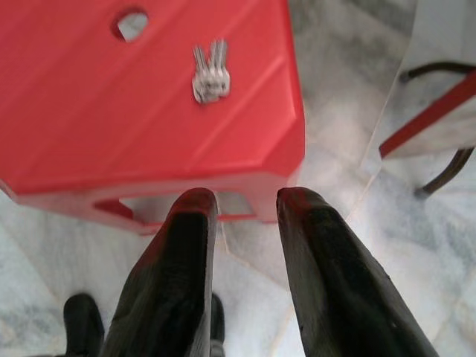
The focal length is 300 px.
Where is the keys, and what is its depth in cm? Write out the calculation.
Position in the image: (210, 72)
Edge pixels: (195, 73), (227, 69)
Span in pixels = √((227 - 195)² + (73 - 69)²) = 32 px
Real span ≈ 2.5 cm
Distance from the camera = focal length · real span / span in pixels = 300 · 2.5 / 32 = 23.4 cm
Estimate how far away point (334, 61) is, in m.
0.703
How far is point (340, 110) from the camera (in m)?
0.682
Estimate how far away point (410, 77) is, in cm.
68.7
